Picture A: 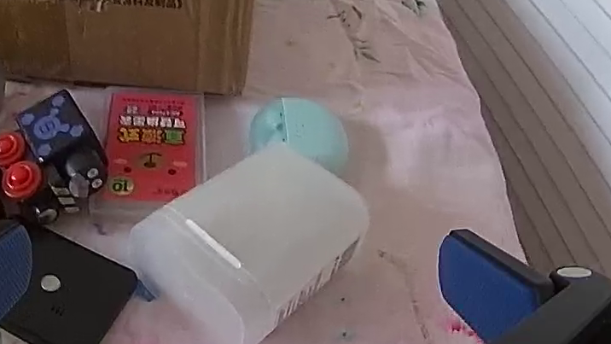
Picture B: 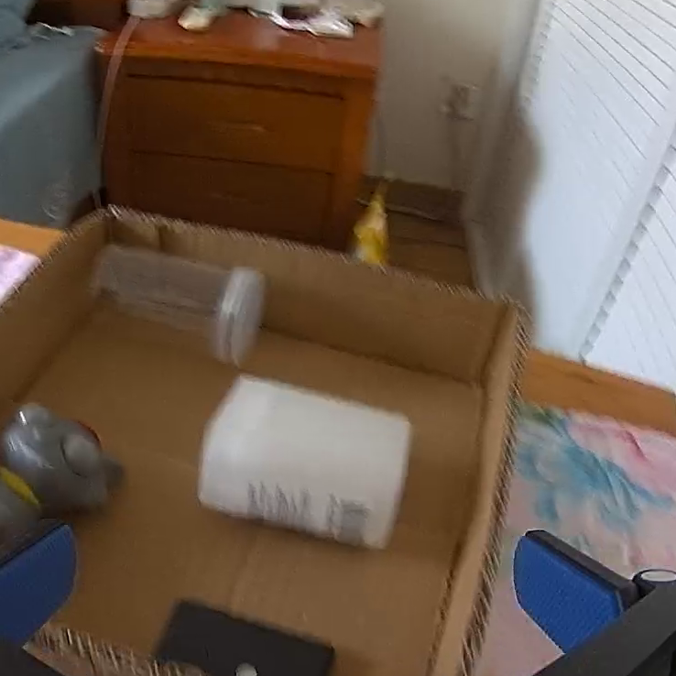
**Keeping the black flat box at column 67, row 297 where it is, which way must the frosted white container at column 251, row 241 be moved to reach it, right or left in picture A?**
Left

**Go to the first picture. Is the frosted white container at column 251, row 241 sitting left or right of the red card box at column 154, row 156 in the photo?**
Right

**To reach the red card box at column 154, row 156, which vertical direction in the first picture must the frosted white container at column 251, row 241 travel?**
Up

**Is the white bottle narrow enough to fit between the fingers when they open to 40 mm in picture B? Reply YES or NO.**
NO

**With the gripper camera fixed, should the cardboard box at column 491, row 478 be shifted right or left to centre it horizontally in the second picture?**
Left

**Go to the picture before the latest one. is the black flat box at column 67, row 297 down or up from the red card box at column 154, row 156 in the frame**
Down

